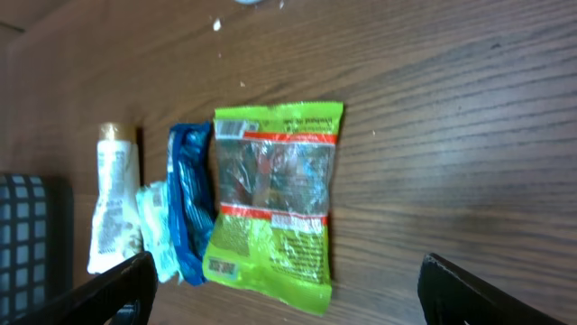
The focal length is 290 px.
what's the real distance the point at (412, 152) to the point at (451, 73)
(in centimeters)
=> 6.4 cm
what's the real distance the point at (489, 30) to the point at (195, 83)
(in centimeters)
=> 30.3 cm
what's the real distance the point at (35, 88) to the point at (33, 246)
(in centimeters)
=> 37.3 cm
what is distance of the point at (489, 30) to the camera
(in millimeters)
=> 205 mm
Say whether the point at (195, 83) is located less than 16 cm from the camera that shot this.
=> No
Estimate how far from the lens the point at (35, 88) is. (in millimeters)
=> 645 mm
